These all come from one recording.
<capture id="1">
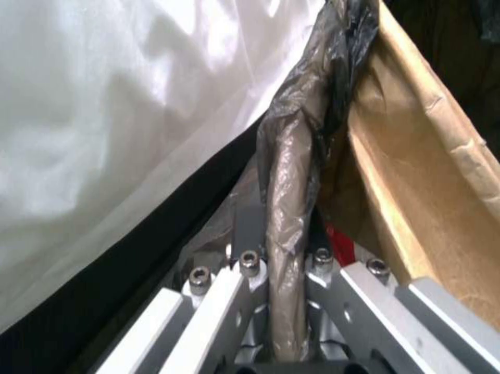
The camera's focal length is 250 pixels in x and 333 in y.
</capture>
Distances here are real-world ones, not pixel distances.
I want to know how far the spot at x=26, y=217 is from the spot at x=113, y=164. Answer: 0.069 metres.
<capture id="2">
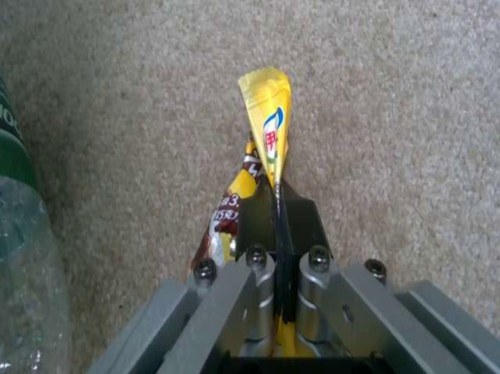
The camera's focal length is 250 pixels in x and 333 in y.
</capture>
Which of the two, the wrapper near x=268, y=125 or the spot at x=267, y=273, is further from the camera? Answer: The wrapper near x=268, y=125.
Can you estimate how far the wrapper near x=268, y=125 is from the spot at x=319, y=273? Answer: 0.059 metres.
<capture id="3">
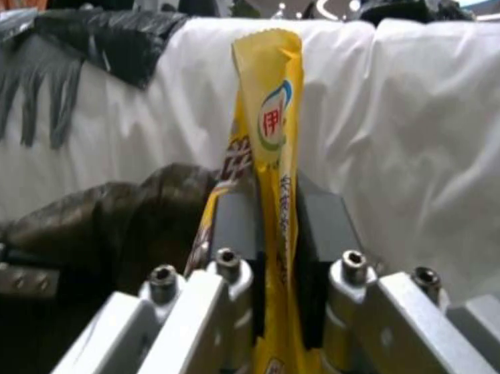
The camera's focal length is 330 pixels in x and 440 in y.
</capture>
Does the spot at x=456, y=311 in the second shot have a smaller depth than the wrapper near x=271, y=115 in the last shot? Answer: Yes.
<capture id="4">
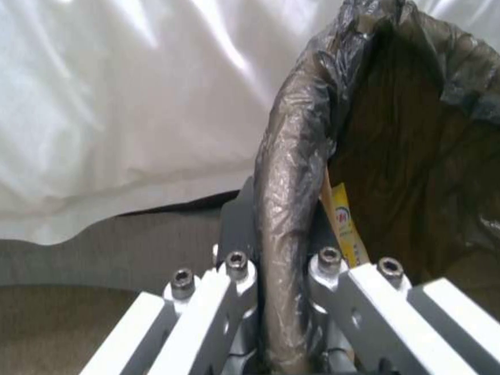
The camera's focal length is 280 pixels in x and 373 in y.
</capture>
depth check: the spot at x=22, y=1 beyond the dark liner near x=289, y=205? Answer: Yes.
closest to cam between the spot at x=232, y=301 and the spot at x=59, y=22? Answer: The spot at x=232, y=301.
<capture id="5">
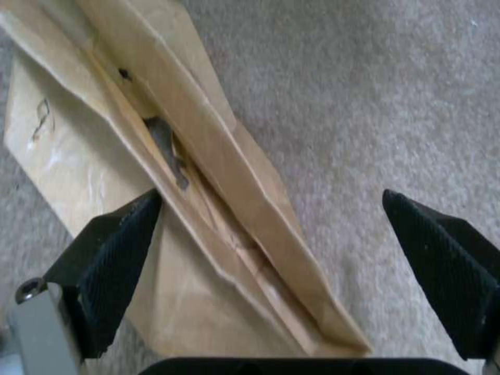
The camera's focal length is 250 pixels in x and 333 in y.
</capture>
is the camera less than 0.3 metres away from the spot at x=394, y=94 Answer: Yes.
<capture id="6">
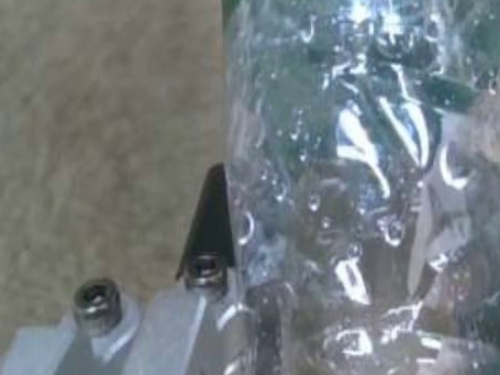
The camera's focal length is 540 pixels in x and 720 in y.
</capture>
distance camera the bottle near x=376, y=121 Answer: 0.084 metres.
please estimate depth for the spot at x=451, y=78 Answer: 0.084 metres.
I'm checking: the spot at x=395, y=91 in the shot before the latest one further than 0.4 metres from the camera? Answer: No.
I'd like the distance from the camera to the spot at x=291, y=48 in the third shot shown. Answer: 0.106 metres.
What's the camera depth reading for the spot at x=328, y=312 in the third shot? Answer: 0.090 metres.
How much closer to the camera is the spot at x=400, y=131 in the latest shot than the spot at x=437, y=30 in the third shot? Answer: 0.240 metres.
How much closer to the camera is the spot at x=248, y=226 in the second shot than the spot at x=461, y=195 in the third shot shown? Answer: 0.192 metres.
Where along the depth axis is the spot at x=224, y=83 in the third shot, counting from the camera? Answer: 0.382 metres.
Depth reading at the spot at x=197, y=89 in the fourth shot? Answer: 0.268 metres.
